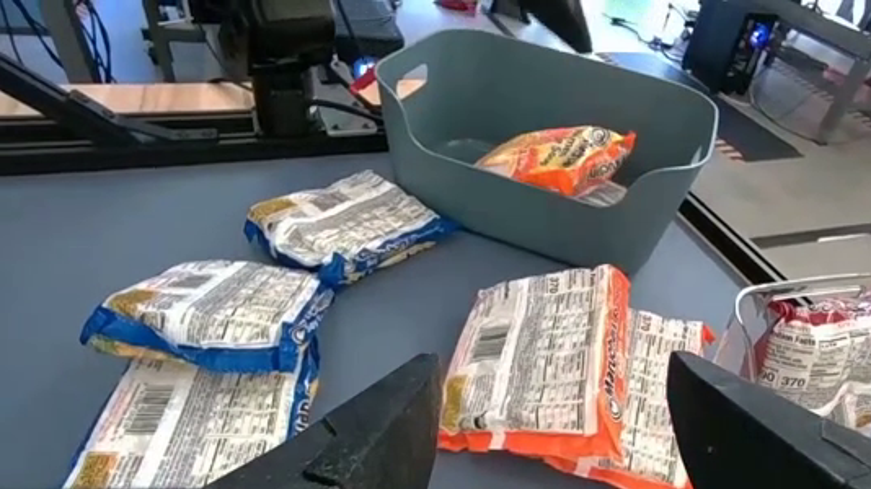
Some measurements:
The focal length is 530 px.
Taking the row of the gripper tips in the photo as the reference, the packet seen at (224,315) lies above it.
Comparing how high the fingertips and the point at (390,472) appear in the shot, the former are higher.
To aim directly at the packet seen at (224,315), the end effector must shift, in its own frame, down.
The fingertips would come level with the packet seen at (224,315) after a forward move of 161 mm.
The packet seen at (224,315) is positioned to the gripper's left.
